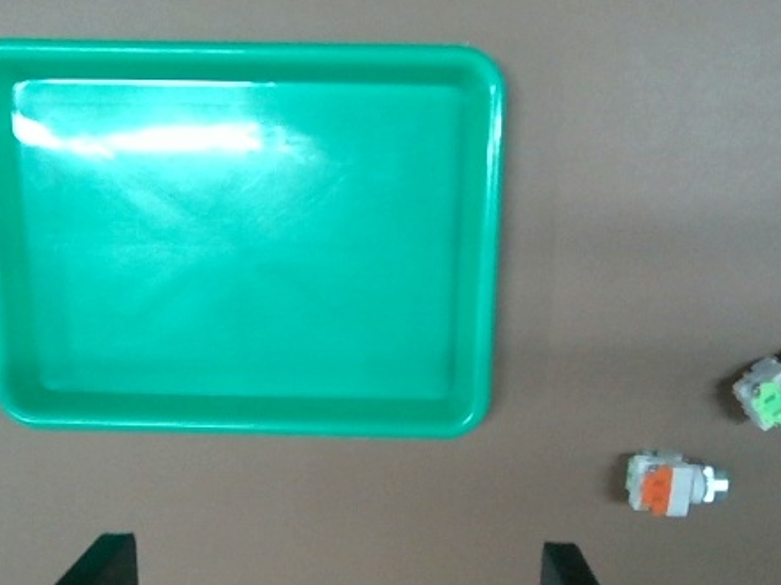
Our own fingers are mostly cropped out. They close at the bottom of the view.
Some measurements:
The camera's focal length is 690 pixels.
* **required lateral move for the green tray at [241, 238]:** Left
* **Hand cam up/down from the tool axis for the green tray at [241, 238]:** Up
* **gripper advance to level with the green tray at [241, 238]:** 30.8 centimeters
